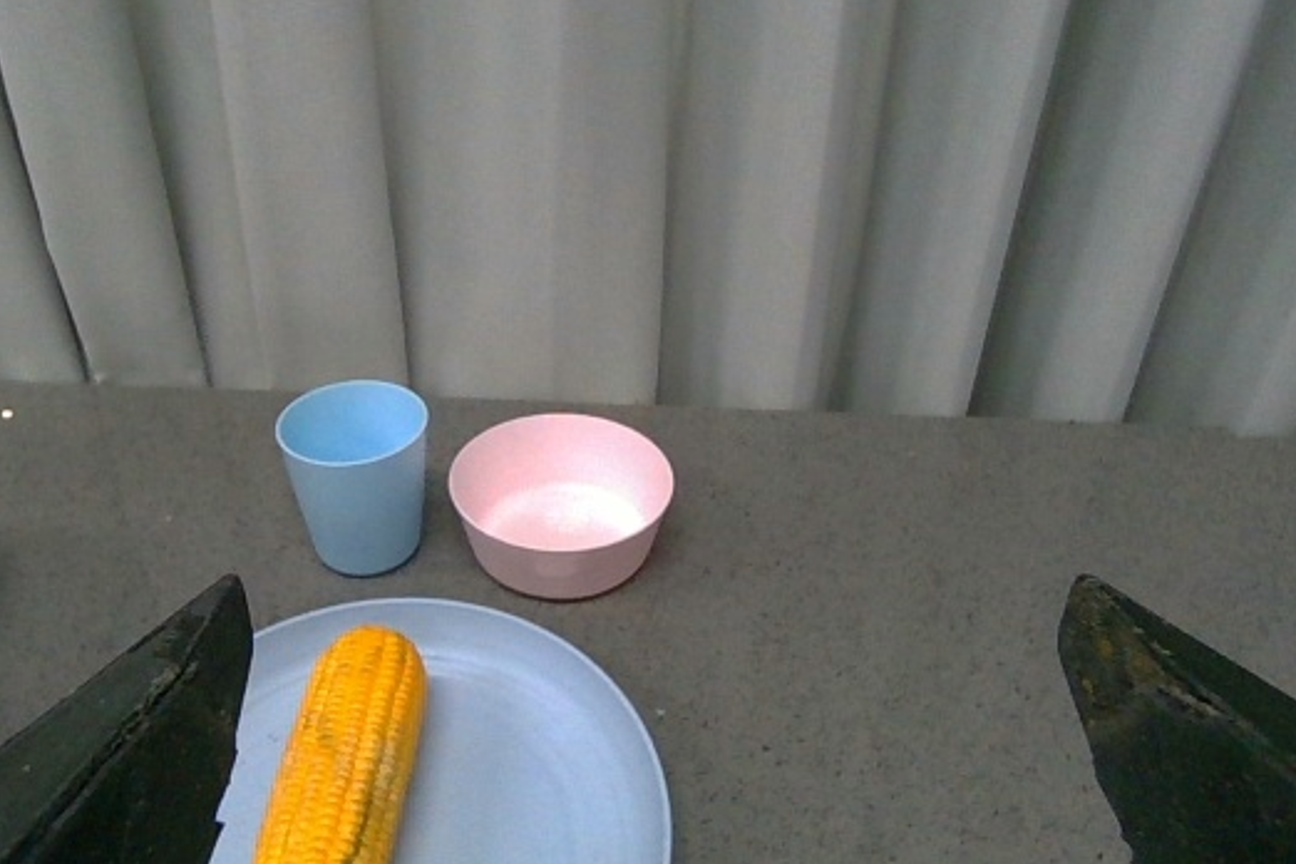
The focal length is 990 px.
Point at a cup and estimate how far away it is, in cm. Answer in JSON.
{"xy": [353, 475], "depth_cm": 48.5}
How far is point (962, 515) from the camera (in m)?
0.578
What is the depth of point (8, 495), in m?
0.596
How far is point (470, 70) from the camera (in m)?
0.574
